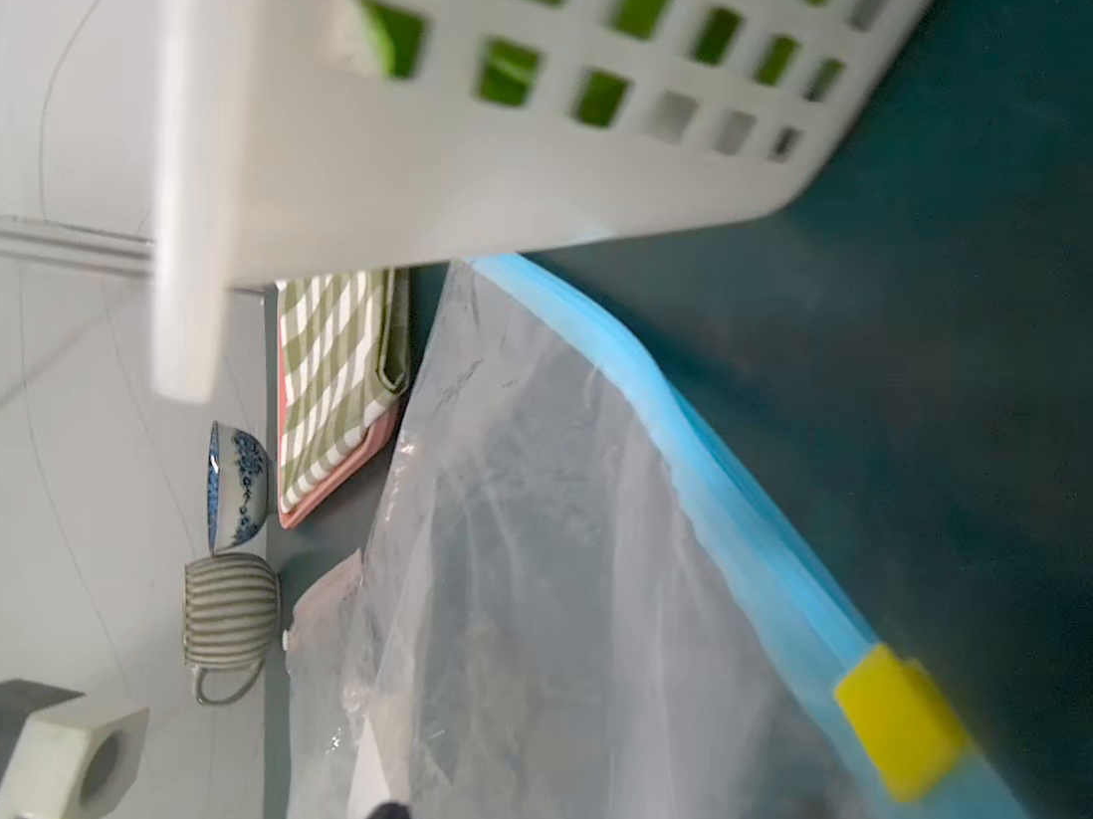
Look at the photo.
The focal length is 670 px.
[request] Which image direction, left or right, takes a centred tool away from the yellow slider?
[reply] left
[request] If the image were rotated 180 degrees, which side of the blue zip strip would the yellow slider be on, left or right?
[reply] left
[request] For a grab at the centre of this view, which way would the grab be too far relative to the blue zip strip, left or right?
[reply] left
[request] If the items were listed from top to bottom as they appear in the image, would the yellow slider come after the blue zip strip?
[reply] yes
